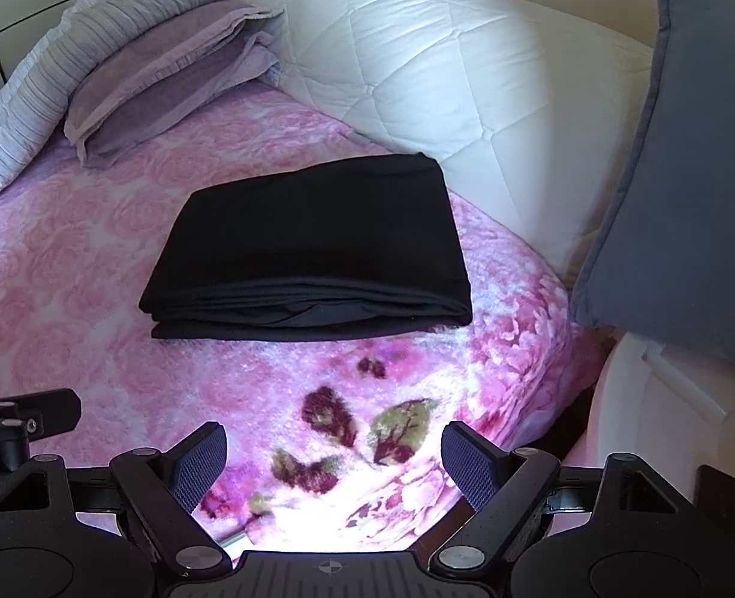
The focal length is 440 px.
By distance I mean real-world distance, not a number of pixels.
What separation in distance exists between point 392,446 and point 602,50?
527 mm

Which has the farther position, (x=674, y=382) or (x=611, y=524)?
(x=674, y=382)

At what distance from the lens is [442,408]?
41.5 centimetres

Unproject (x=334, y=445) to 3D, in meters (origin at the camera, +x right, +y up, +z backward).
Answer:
(-0.028, -0.130, -0.385)

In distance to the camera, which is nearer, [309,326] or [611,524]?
[611,524]

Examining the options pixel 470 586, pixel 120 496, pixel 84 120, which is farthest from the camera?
pixel 84 120

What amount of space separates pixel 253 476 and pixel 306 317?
16.6 cm

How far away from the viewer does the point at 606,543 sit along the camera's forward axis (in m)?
0.06

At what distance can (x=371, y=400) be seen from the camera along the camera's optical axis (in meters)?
0.41

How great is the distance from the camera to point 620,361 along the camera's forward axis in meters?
0.45

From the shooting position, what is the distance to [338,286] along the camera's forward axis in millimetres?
454

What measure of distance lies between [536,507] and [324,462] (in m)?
0.33

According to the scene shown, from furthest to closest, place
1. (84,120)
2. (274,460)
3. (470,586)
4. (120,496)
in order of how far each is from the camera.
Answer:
1. (84,120)
2. (274,460)
3. (120,496)
4. (470,586)

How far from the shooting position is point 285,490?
359 millimetres

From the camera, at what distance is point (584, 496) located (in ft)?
0.27

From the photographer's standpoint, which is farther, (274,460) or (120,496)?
(274,460)

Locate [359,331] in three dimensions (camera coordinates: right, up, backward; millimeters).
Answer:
(-8, -32, -448)

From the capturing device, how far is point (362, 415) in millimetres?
401

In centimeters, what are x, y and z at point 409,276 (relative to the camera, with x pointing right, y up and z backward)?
(4.4, 2.3, -46.4)

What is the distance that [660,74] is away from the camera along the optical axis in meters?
0.38

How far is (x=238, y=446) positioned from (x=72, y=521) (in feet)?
1.11
